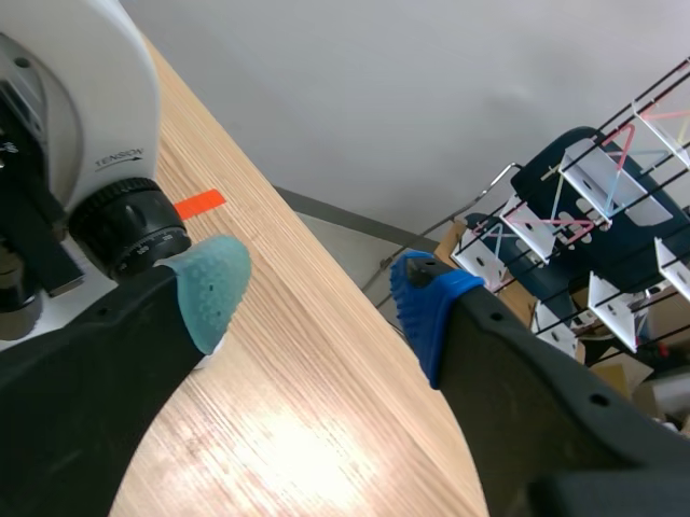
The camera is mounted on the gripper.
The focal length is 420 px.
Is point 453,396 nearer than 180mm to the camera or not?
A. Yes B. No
A.

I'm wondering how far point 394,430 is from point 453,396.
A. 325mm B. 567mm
A.

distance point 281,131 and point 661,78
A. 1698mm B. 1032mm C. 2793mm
B.

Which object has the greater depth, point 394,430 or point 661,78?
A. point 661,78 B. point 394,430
A.

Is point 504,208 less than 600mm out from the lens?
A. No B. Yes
A.

